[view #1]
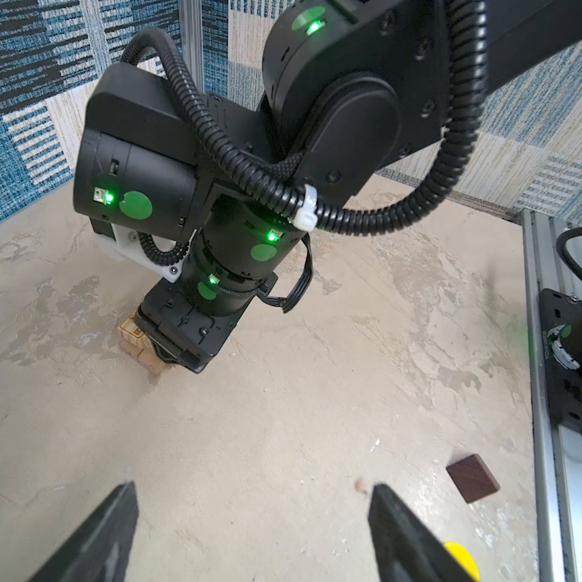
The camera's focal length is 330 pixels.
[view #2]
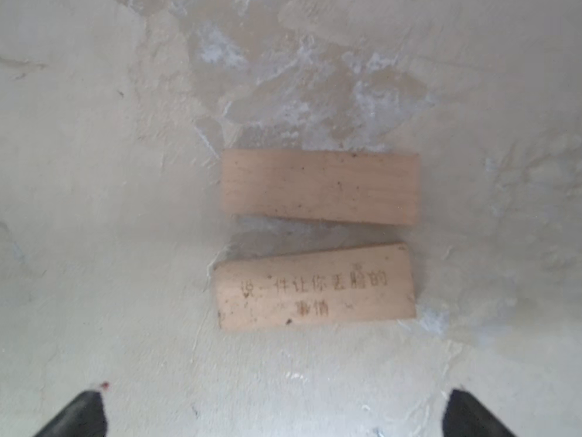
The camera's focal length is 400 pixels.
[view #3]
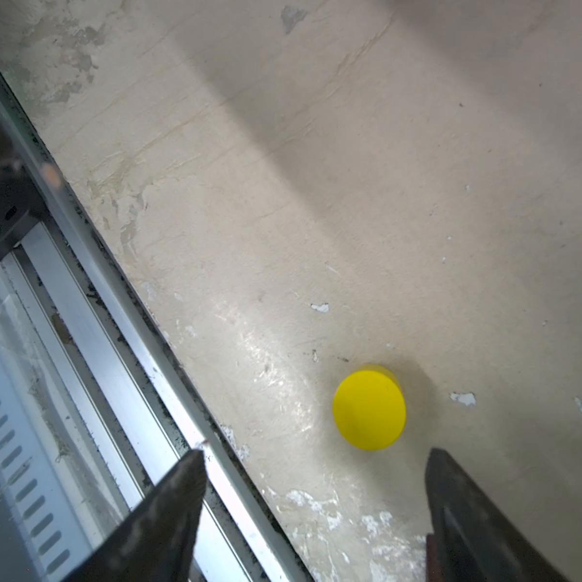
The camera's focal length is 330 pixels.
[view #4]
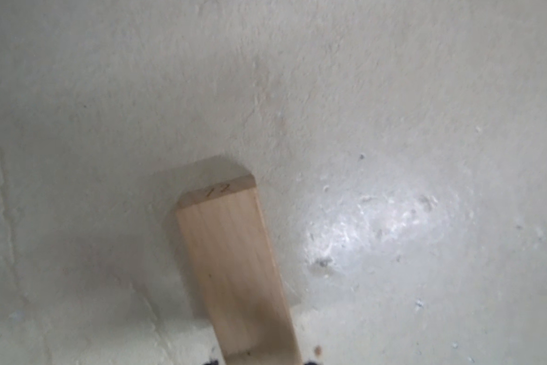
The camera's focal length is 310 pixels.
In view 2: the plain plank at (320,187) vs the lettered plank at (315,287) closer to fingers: the lettered plank
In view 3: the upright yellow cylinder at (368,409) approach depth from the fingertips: 38 mm
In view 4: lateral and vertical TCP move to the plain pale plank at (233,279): left 8 mm, up 17 mm
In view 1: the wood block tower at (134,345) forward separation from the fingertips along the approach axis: 214 mm
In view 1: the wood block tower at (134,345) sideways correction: left 119 mm
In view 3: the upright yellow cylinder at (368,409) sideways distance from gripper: right 23 mm
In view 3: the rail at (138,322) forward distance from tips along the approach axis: 111 mm
